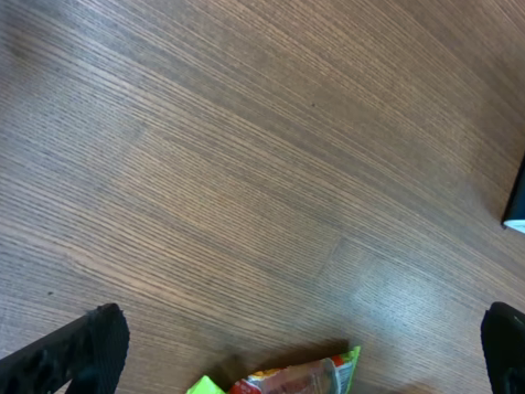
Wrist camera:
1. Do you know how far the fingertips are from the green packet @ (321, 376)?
Roughly 20.4cm.
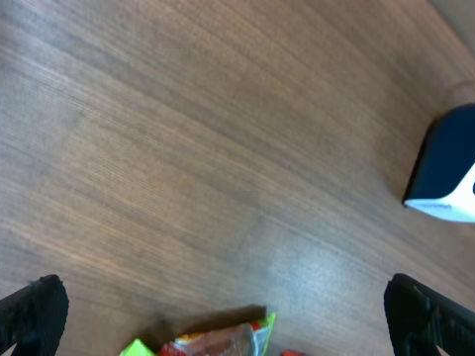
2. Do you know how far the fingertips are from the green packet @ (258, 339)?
Roughly 21.3cm.
